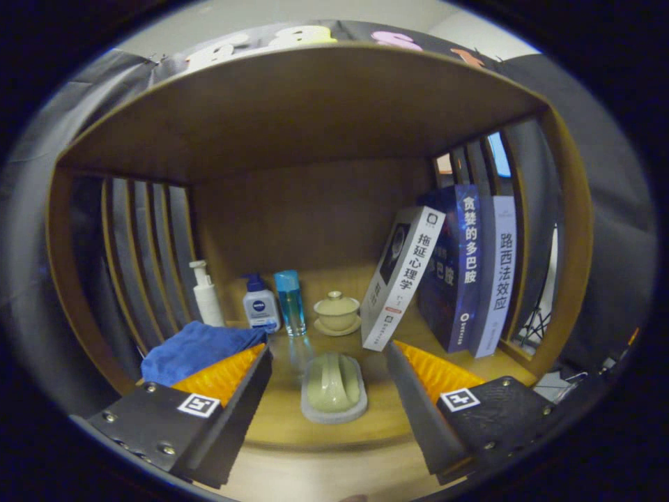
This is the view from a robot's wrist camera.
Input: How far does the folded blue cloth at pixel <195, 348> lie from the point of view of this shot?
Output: The depth is 24.3 centimetres.
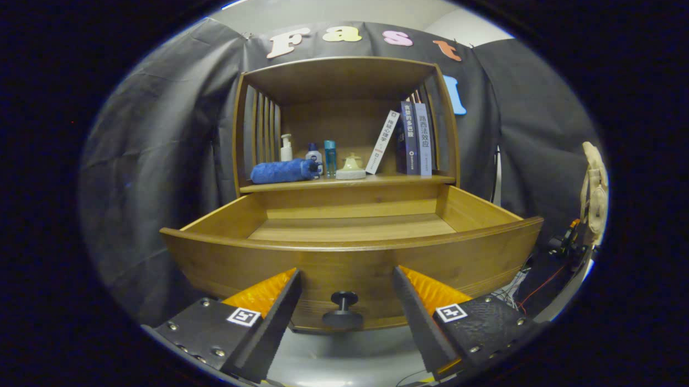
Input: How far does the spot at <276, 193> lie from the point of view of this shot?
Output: The depth is 47.4 centimetres.
